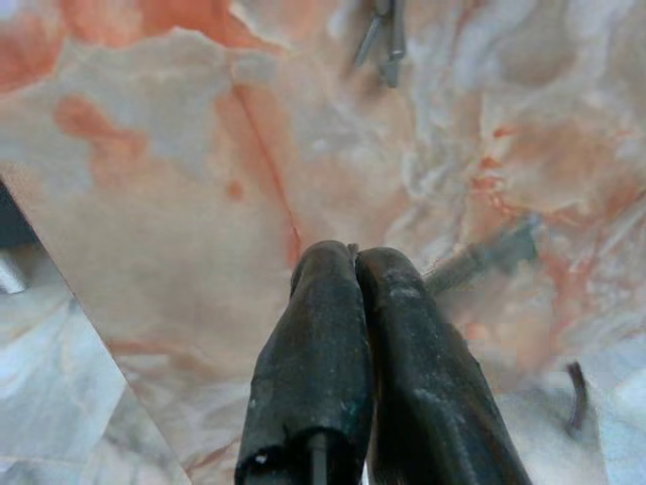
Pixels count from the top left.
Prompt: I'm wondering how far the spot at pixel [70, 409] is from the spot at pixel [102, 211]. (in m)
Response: Roughly 0.860 meters

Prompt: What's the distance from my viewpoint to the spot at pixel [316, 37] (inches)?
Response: Roughly 7.4 inches

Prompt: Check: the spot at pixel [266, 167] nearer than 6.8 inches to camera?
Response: No

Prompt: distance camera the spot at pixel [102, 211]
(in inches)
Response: Roughly 8.0 inches

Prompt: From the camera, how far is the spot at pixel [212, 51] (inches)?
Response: Roughly 7.0 inches

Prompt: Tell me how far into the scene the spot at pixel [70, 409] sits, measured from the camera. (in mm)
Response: Roughly 855 millimeters

